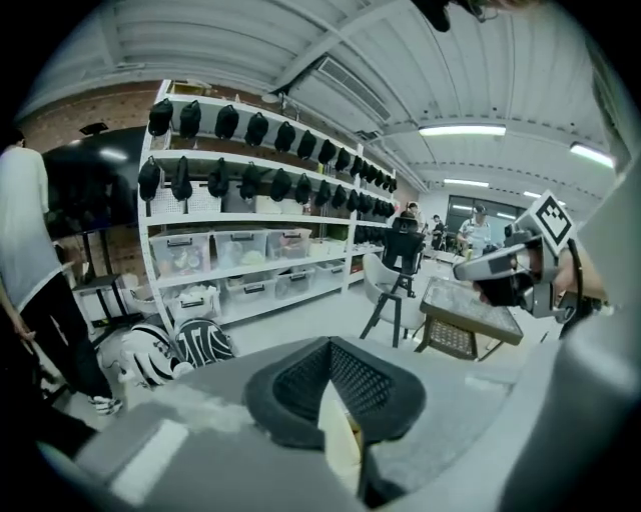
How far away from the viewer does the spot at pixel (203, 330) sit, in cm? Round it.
about 72 cm
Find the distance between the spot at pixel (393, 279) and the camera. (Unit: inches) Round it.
about 49 in
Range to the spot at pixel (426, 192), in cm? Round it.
about 424 cm
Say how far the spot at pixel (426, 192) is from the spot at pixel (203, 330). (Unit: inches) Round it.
about 238 in
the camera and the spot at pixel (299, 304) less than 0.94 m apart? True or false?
false
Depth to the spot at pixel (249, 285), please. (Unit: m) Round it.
about 1.12 m
